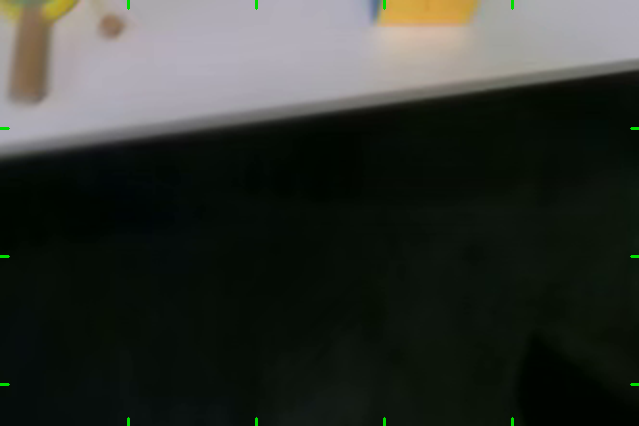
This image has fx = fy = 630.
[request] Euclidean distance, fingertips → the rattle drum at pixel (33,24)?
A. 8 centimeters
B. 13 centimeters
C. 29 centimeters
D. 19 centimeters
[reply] C
